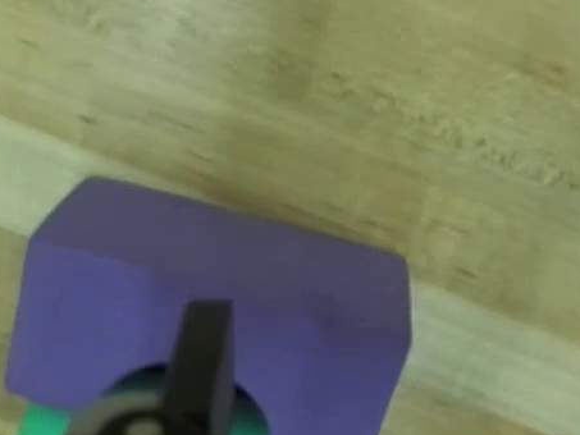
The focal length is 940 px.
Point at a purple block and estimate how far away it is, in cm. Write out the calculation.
Pixel: (140, 250)
Opposite edges: (24, 278), (399, 376)
Apparent size = sqrt((399 - 24)^2 + (376 - 278)^2) = 388 px
Actual size: about 7.4 cm
Depth = focal length * actual size / apparent size = 940 * 7.4 / 388 = 17.9 cm
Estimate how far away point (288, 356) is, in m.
0.179
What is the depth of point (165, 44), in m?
0.198
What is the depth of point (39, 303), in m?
0.181
